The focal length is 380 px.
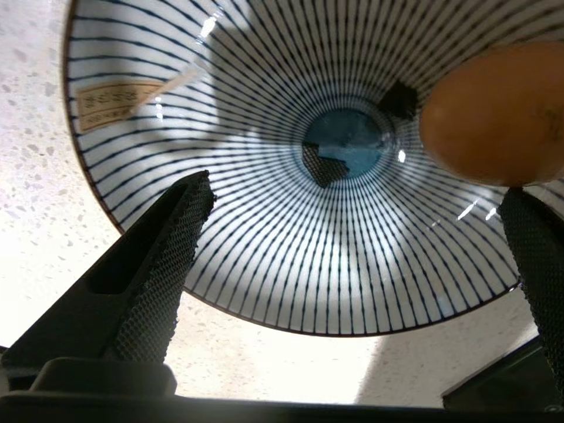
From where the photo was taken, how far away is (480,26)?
11.8 centimetres

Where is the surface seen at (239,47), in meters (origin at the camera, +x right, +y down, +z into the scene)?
(-0.015, -0.057, 0.134)

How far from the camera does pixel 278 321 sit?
18.2 cm

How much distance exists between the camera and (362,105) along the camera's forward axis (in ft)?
0.460

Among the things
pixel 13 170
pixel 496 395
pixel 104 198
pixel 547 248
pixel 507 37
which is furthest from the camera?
pixel 496 395

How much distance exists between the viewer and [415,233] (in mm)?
169

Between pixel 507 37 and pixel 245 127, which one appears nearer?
pixel 507 37

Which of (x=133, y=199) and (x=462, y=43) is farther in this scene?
(x=133, y=199)

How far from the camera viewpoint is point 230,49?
0.134 meters

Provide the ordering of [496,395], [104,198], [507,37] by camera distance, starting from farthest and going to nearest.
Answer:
[496,395] → [104,198] → [507,37]

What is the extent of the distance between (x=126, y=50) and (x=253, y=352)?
7.71 inches

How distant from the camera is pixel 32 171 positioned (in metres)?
0.183

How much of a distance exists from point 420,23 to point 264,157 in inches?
3.02

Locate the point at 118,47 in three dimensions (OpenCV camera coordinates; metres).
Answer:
(-0.051, -0.052, 0.125)

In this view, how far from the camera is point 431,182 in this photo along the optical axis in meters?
0.155

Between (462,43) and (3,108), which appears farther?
(3,108)

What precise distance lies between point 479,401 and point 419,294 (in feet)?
0.474

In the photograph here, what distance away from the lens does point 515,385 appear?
23.7 cm

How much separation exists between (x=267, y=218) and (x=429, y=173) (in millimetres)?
75

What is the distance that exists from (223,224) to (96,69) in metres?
0.081

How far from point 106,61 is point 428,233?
14.2 centimetres

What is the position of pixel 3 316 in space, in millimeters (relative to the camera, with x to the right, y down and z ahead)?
(-173, 66, 252)

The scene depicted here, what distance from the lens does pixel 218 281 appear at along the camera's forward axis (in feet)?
0.586
